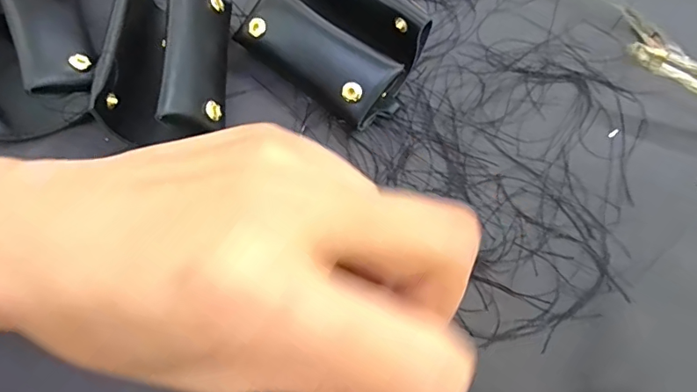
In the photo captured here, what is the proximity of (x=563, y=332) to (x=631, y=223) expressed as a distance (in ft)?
0.222

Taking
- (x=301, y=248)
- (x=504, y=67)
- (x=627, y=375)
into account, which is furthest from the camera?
(x=504, y=67)

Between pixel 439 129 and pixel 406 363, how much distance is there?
0.194m

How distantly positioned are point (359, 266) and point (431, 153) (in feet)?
0.555

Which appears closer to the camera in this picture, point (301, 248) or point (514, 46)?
point (301, 248)

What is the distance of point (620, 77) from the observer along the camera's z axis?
284 millimetres

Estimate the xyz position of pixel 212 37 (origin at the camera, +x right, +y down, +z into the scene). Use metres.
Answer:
(-0.073, -0.085, 0.257)

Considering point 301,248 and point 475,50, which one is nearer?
point 301,248

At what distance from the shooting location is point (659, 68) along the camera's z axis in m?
0.251

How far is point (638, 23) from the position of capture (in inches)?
11.35

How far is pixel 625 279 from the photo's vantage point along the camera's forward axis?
241 mm

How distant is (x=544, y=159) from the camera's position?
263 mm

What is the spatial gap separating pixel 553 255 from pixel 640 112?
101mm

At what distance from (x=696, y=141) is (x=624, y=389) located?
0.456 ft

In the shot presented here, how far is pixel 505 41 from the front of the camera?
28.8 centimetres

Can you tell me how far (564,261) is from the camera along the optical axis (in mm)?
244

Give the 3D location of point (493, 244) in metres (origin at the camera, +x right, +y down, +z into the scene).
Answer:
(0.071, 0.024, 0.246)

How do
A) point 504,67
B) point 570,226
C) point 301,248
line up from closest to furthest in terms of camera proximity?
point 301,248
point 570,226
point 504,67

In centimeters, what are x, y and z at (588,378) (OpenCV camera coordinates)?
(10.6, 8.1, 22.6)

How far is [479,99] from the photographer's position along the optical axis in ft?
0.902

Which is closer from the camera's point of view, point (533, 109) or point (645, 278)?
point (645, 278)

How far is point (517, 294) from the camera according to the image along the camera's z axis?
9.38 inches

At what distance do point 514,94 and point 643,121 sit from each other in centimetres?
7.0
